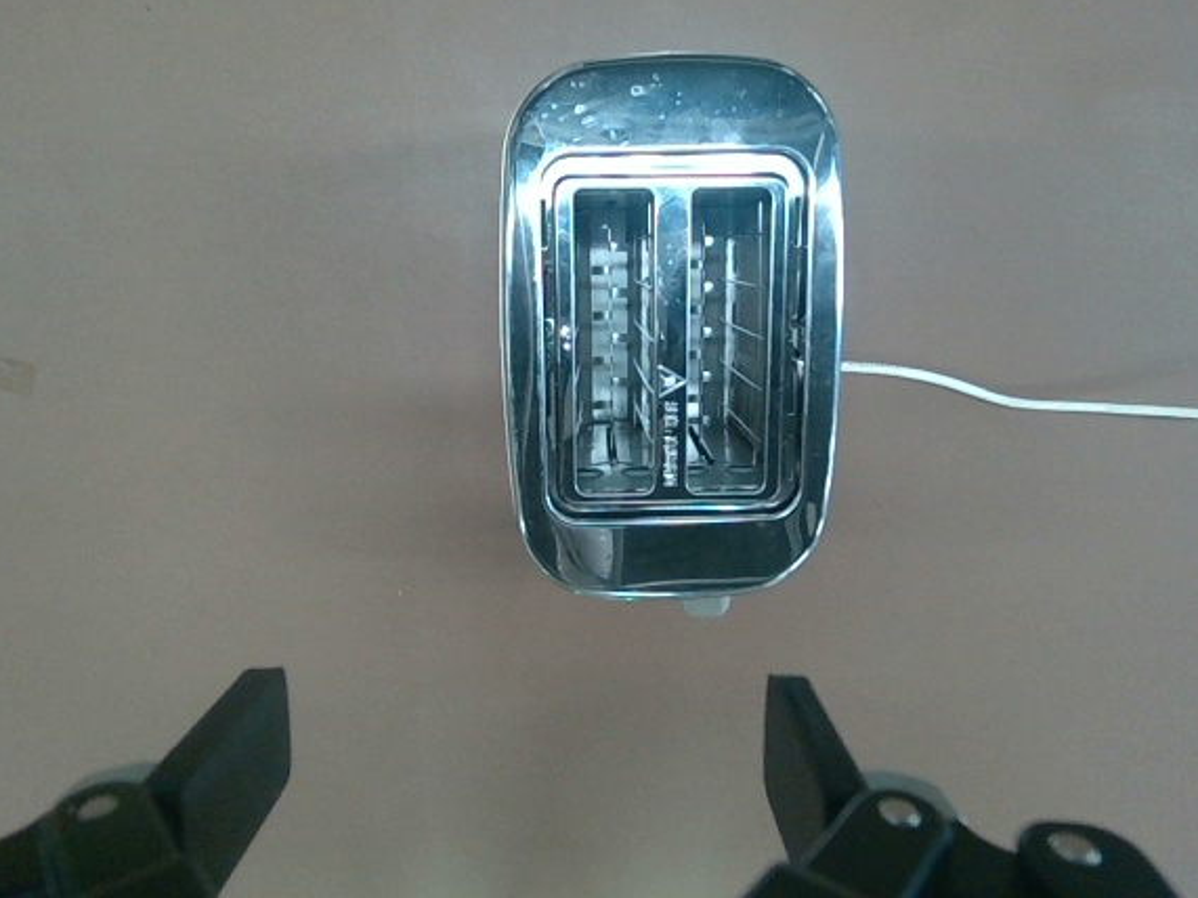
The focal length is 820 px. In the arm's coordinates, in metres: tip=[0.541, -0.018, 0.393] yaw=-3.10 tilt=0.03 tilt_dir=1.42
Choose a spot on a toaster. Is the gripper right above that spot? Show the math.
Toaster: at (668, 385)
Where the gripper would land: (563, 458)
Gap right in the picture ≈ 0.048 m
Gap up in the picture ≈ 0.034 m
Picture right, in the arm's axes = (cos(yaw), sin(yaw)) = (cos(-3.10), sin(-3.10)) = (-0.999, -0.042)
Picture up, in the arm's axes = (-sin(yaw), cos(yaw)) = (0.042, -0.999)
Move = gap right * picture right + gap up * picture up = 0.048 * (-0.999, -0.042) + 0.034 * (0.042, -0.999) = (-0.047, -0.036) m
Target = tip + move = (0.541, -0.018) + (-0.047, -0.036) = (0.494, -0.054) m
Distance to move = sqrt((-0.047)^2 + (-0.036)^2) = 0.059 m
Lined up (within 0.02 m)? 0.059 >= 0.02, so no
